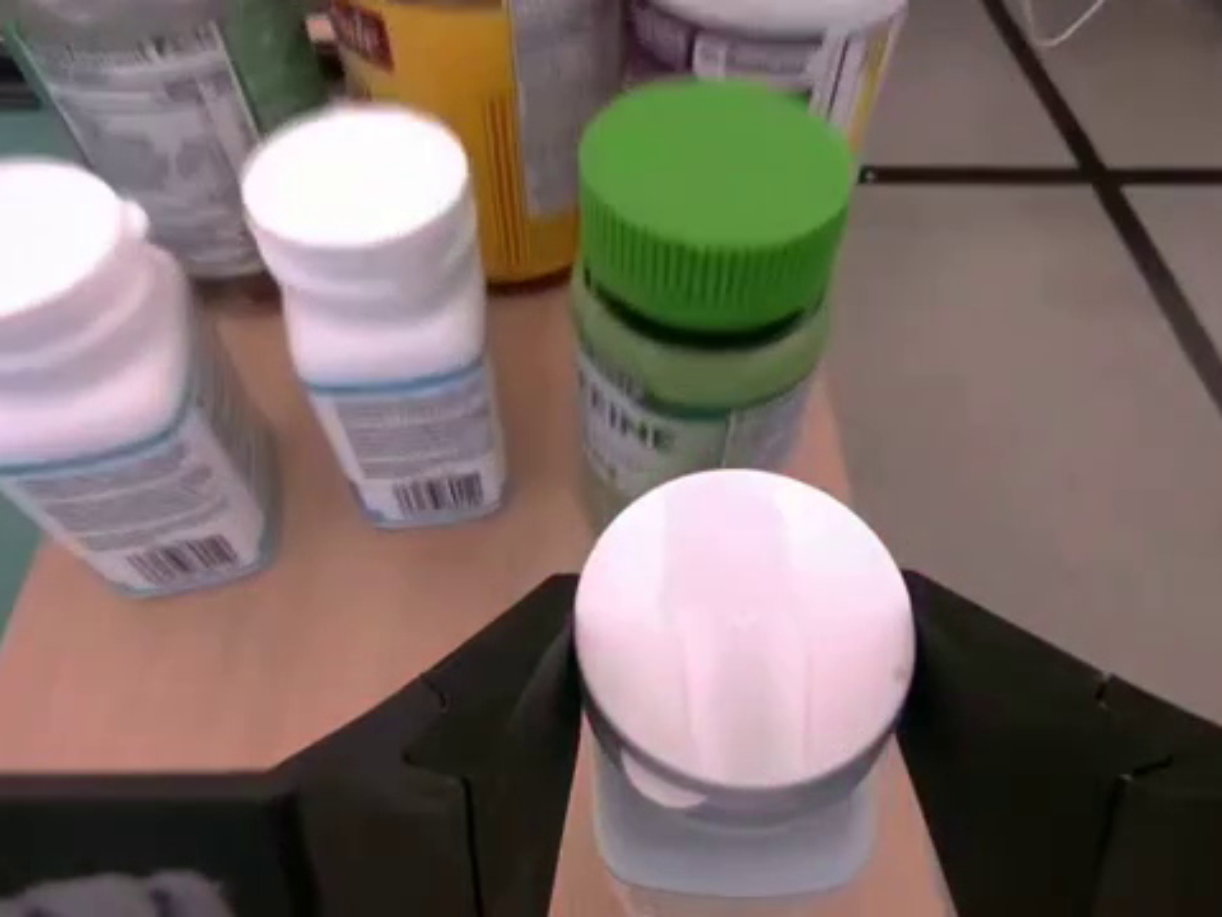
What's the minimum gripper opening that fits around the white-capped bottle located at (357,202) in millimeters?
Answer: 36 mm
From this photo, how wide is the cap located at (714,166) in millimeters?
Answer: 40 mm
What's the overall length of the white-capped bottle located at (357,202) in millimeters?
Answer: 93 mm
